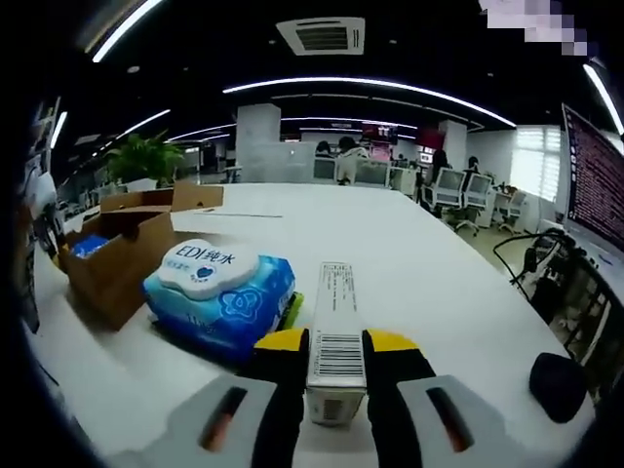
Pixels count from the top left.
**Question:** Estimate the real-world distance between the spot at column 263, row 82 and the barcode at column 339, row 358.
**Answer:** Close to 4.25 m.

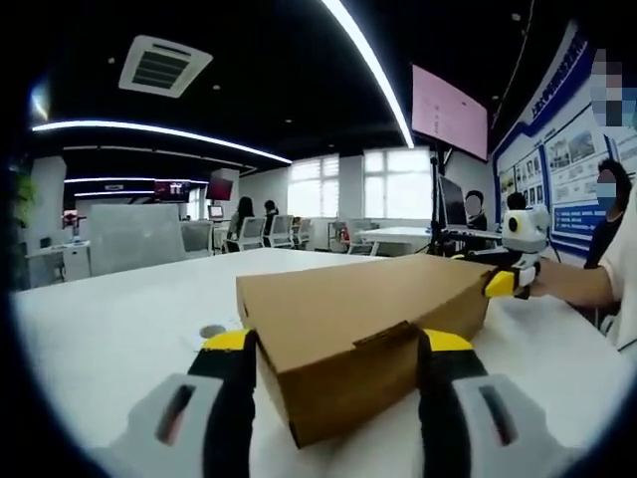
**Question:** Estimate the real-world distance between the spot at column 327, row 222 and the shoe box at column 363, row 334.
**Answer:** Close to 5.03 m.

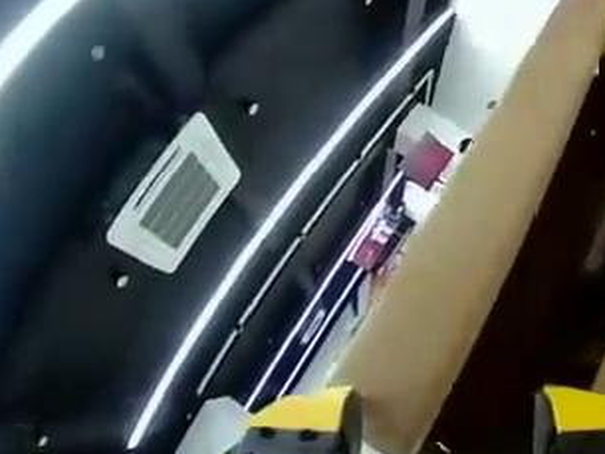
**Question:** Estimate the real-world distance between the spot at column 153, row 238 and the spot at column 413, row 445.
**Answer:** Close to 2.76 m.

